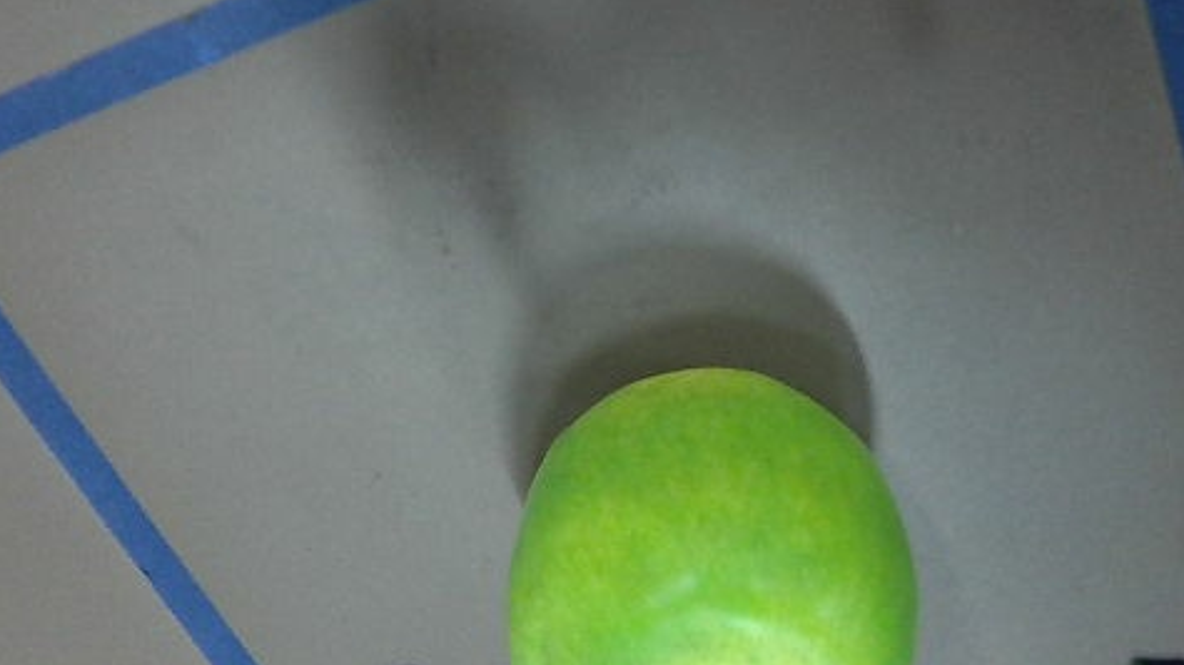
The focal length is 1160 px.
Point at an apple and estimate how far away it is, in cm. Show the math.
Position in the image: (711, 569)
Edge pixels: (509, 597), (916, 597)
Span in pixels = 916 − 509 = 407 px
True span ≈ 7.4 cm
Depth = focal length × true span ÷ span in pixels = 1160 × 7.4 ÷ 407 = 21.1 cm
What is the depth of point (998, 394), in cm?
24.3
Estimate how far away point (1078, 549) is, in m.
0.260
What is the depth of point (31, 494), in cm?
24.9
